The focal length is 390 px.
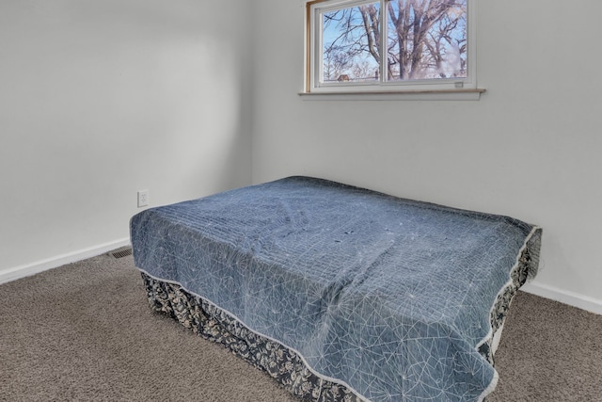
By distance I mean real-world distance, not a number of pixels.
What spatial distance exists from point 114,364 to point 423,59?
2277mm

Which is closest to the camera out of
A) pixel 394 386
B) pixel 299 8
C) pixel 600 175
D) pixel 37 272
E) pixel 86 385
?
pixel 394 386

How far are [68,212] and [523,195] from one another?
262 cm

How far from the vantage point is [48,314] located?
1.85 metres

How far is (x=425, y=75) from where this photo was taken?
2383mm

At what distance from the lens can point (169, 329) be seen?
5.77ft

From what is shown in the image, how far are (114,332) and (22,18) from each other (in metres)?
1.68

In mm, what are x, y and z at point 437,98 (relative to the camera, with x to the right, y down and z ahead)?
(795, -596, 2260)

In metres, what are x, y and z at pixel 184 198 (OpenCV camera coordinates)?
(-0.89, -0.02, 2.98)

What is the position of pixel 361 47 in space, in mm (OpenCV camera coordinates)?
(416, -1052, 2668)

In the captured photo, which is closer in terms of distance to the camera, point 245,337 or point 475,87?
point 245,337

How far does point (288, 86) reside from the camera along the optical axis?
9.90 feet

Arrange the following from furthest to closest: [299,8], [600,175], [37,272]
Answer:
1. [299,8]
2. [37,272]
3. [600,175]

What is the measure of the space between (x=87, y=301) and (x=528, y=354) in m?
2.06

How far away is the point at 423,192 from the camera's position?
2414mm

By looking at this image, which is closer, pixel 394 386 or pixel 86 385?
pixel 394 386

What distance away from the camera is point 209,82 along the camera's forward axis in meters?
2.97

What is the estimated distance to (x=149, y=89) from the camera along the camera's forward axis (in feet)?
8.61

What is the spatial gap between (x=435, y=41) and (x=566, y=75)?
2.46ft

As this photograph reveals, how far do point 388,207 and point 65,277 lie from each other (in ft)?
6.16

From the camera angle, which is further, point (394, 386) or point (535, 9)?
point (535, 9)

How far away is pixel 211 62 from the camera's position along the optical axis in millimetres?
2951

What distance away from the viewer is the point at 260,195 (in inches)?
91.5
